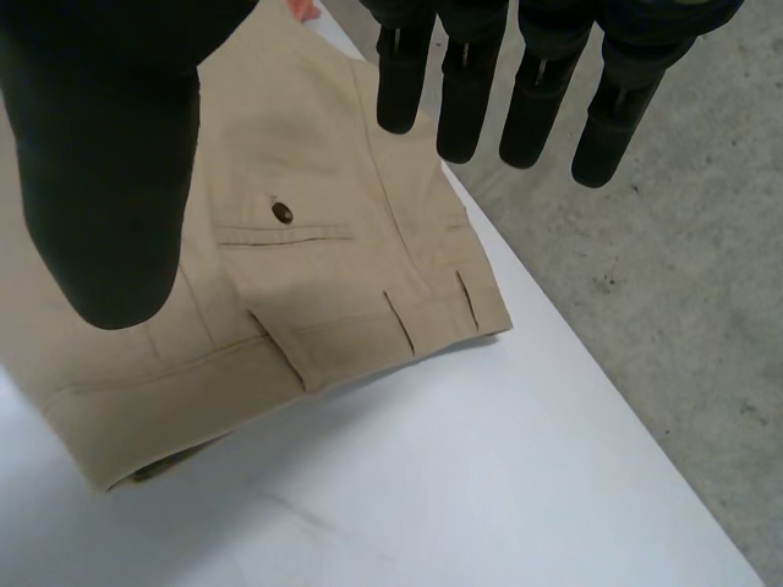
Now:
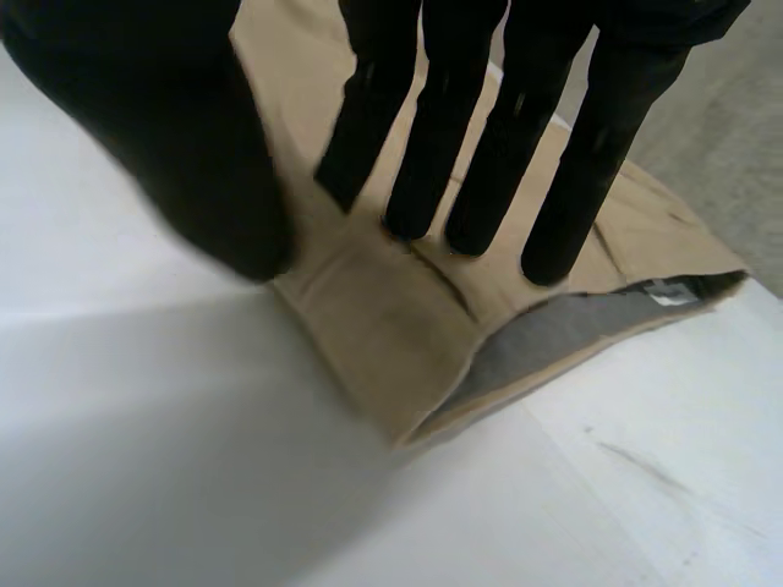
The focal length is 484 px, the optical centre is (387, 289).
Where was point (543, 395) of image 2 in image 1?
[217, 452]
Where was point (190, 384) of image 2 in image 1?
out of view
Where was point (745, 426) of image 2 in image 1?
[439, 460]
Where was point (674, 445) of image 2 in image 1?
[345, 487]
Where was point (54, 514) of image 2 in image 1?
out of view
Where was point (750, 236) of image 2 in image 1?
[555, 267]
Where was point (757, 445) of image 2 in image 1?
[440, 478]
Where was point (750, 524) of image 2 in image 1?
[386, 551]
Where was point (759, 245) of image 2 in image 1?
[560, 275]
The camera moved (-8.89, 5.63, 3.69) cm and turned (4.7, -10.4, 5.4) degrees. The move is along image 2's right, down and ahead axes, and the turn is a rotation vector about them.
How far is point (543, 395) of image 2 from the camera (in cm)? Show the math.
Match in image 1: (217, 452)
Lens distortion: small
Corrected for the turn = (217, 452) rotated by (-4.7, 10.4, -5.4) degrees = (324, 501)
Disparity in x = 324 - 543 = -219 px
Pixels from centre = 324 - 387 = -63 px
Depth = (focal length * move right - pixels from centre * move ahead) / disparity = (484 * (-8.89) - (-63) * 3.69) / (-219) = (-4302.76 - (-232.47)) / (-219) = -4070.29 / (-219) = 18.6 cm
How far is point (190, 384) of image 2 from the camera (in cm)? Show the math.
Match in image 1: out of view, so can't triangulate
Depth by eye: about 11.9 cm
